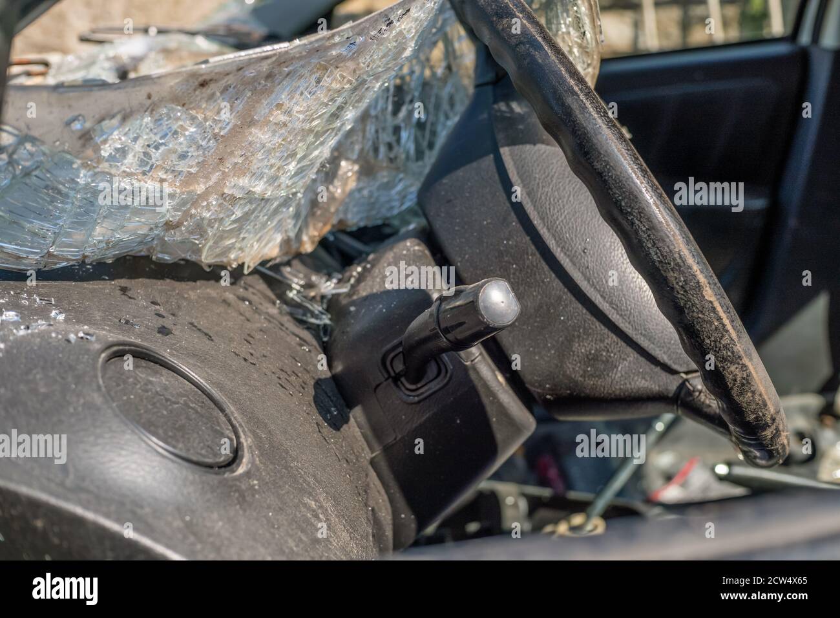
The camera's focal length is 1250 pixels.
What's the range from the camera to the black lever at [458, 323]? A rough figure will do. 37 inches
